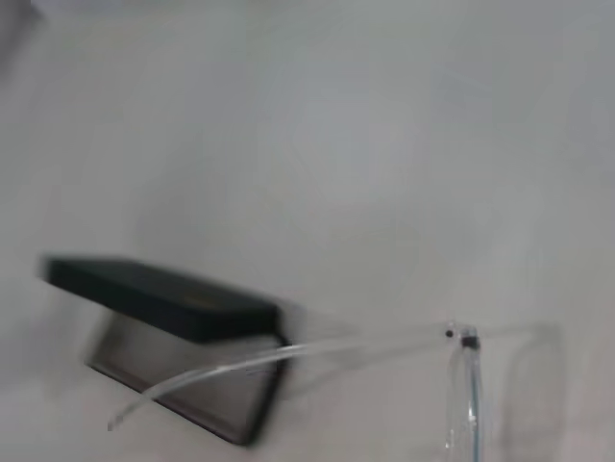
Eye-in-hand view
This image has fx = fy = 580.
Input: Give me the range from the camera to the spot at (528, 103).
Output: Roughly 348 millimetres from the viewpoint.
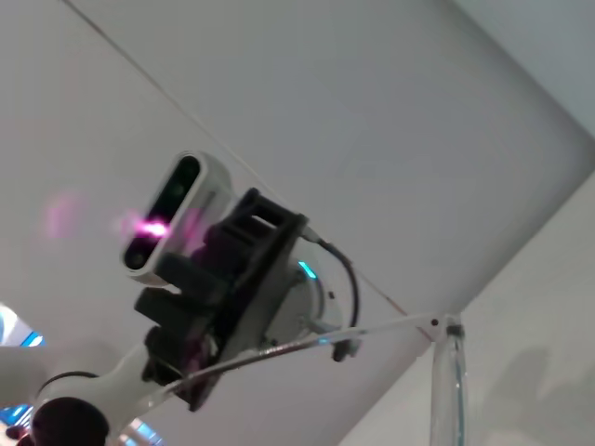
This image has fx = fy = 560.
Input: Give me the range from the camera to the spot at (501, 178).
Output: Roughly 800 millimetres from the viewpoint.
